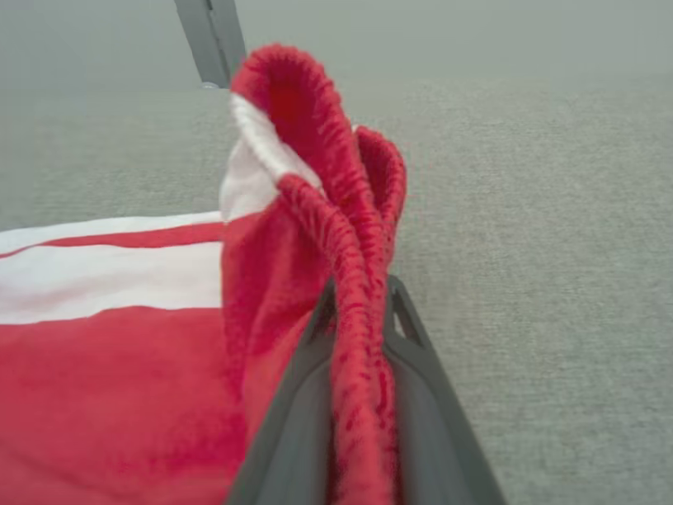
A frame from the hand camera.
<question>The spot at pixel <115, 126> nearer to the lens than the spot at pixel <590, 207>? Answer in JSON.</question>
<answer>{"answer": false}</answer>
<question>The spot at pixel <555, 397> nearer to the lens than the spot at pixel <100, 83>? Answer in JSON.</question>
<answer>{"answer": true}</answer>
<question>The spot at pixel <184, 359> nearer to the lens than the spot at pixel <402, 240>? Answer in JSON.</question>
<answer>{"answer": true}</answer>
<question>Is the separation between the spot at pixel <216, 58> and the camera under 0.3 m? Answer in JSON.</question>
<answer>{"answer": false}</answer>
